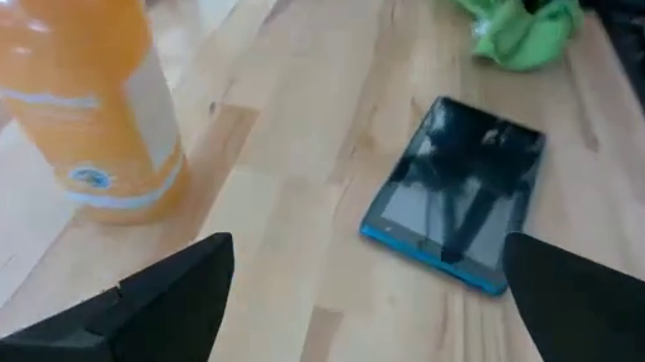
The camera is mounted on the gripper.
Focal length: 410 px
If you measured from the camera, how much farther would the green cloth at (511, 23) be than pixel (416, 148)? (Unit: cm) 7.8 cm
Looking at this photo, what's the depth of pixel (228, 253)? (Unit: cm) 10.4 cm
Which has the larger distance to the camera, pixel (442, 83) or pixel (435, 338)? pixel (442, 83)
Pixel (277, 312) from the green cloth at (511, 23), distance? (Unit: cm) 39.1 cm
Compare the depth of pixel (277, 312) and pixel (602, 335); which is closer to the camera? pixel (602, 335)
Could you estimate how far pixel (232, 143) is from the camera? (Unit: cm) 36.3 cm
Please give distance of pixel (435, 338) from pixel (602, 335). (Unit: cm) 20.3 cm
